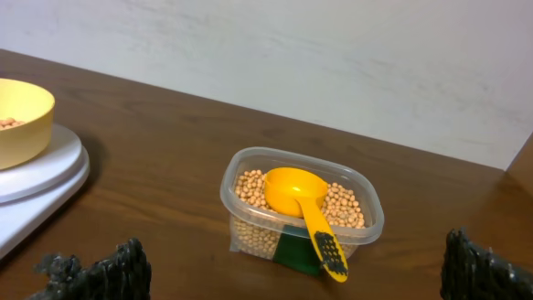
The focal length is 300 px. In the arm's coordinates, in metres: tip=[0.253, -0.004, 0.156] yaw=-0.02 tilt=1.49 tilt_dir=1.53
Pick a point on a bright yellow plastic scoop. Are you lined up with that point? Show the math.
Bright yellow plastic scoop: at (287, 195)
Spot straight below the gripper: below the image
Gap right in the image ≈ 0.017 m
Gap up in the image ≈ 0.166 m
Image right, in the arm's axes = (cos(yaw), sin(yaw)) = (cos(-0.02), sin(-0.02)) = (1.000, -0.020)
Image up, in the arm's axes = (-sin(yaw), cos(yaw)) = (0.020, 1.000)
Move = gap right × image right + gap up × image up = 0.017 × (1.000, -0.020) + 0.166 × (0.020, 1.000) = (0.020, 0.166) m
Goal = tip + move = (0.253, -0.004) + (0.020, 0.166) = (0.273, 0.162) m
Length of the move = √(0.020² + 0.166²) = 0.167 m
Lined up (within 0.02 m)? 0.167 ≥ 0.02, so no
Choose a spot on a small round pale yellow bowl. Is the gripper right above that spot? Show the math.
Small round pale yellow bowl: at (27, 101)
Spot straight below the gripper: below the image
Gap right in the image ≈ -0.261 m
Gap up in the image ≈ 0.227 m
Image right, in the arm's axes = (cos(yaw), sin(yaw)) = (cos(-0.02), sin(-0.02)) = (1.000, -0.020)
Image up, in the arm's axes = (-sin(yaw), cos(yaw)) = (0.020, 1.000)
Move = gap right × image right + gap up × image up = -0.261 × (1.000, -0.020) + 0.227 × (0.020, 1.000) = (-0.256, 0.232) m
Goal = tip + move = (0.253, -0.004) + (-0.256, 0.232) = (-0.003, 0.228) m
Length of the move = √((-0.256)² + 0.232²) = 0.345 m
Lined up (within 0.02 m)? 0.345 ≥ 0.02, so no
